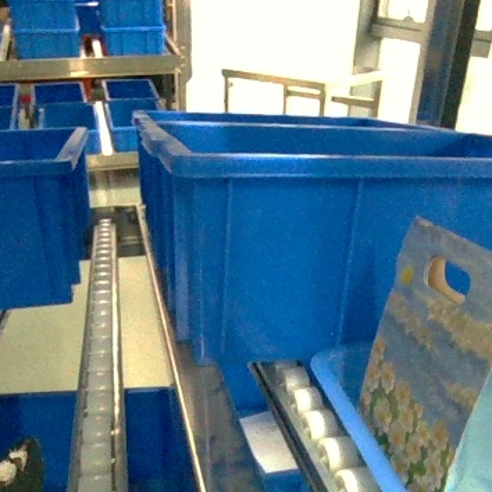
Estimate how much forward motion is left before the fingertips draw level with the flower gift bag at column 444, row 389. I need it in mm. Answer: 176
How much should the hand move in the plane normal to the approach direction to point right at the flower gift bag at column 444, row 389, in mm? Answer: 110 to the right, 120 down
